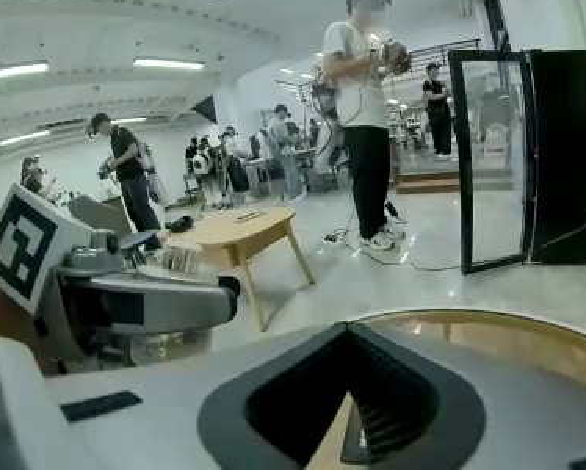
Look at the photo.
Operator: Checking: how far is pixel (527, 256) from the black cabinet near (550, 157), in millimeters?
Robot: The distance is about 531 mm.
Operator: Depth of pixel (470, 227) from the viewer, in millimeters?
Robot: It's 874 mm away.
Operator: Please identify which of pixel (198, 129) and the black cabinet near (550, 157) is nearest the camera.
Robot: The black cabinet near (550, 157), by the look of it.
Operator: What's the z-distance of the wooden table near (237, 229) from the camera, in millimeters?
Robot: It's about 1123 mm away.
Operator: distance from camera to pixel (527, 256), in millimeters?
Robot: Looks like 845 mm.
Operator: What's the distance from my viewpoint to pixel (257, 50), in millimeters?
Robot: 3581 mm or so.
Operator: Which is more close to camera, pixel (345, 262) or pixel (141, 99)?
Robot: Pixel (345, 262) is the nearer one.
Operator: What's the distance from my viewpoint to pixel (530, 209), in millimeters?
Robot: Depth: 758 mm.
